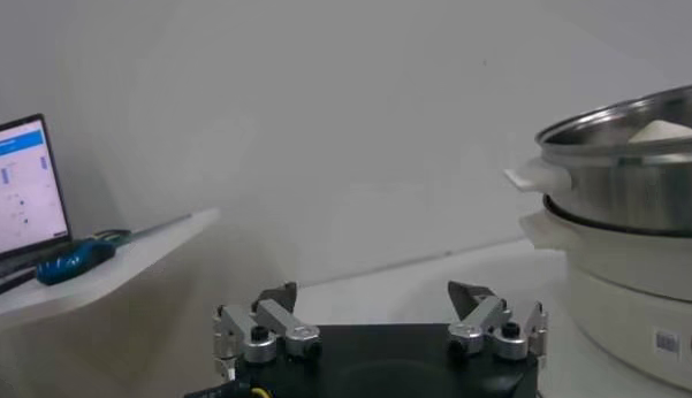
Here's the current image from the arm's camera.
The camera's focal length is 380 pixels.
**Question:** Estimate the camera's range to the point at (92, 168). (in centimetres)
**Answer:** 76.4 cm

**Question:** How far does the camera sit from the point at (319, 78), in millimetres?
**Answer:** 669 mm

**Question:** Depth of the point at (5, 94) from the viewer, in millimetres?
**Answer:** 752 mm

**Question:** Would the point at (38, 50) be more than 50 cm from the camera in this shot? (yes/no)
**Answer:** Yes

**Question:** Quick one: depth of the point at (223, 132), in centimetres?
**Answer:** 71.3 cm

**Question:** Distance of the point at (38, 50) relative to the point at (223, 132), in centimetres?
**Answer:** 38.7 cm

